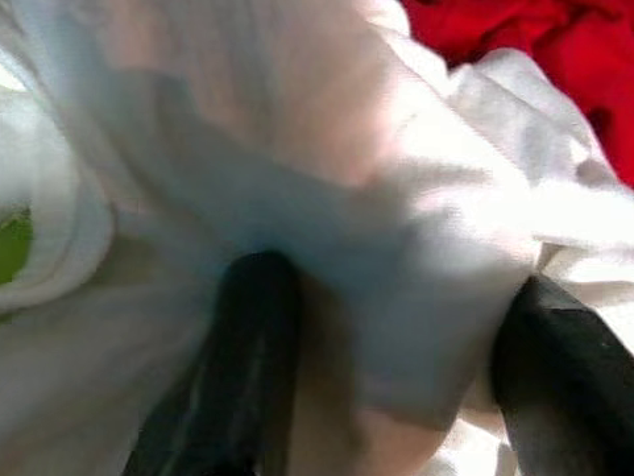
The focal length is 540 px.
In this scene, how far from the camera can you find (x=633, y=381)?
0.199 feet

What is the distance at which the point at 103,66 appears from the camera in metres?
0.09

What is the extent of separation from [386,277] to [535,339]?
2.3cm

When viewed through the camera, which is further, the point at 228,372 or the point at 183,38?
the point at 183,38

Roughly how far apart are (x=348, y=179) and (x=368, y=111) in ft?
0.04

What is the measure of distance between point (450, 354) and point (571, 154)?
0.179 ft

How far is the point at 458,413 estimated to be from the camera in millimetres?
83

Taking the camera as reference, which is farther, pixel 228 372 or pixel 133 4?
pixel 133 4

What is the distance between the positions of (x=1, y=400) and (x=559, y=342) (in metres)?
0.09

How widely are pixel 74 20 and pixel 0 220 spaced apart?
3.7 cm

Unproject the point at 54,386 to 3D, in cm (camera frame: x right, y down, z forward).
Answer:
(-4.3, 2.5, 9.0)

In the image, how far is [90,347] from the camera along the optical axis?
93 mm

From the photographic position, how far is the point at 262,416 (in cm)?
6.1

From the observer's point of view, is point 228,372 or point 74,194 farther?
point 74,194

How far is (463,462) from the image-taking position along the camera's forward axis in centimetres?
9.5

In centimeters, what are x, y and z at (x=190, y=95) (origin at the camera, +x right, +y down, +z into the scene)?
(-2.1, -2.4, 9.2)

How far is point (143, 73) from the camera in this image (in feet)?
0.30

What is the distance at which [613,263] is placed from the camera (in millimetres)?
110

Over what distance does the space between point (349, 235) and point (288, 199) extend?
1.3 cm

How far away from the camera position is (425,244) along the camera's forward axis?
0.255 feet

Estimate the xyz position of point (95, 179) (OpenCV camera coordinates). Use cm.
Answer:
(-4.0, -1.0, 9.9)
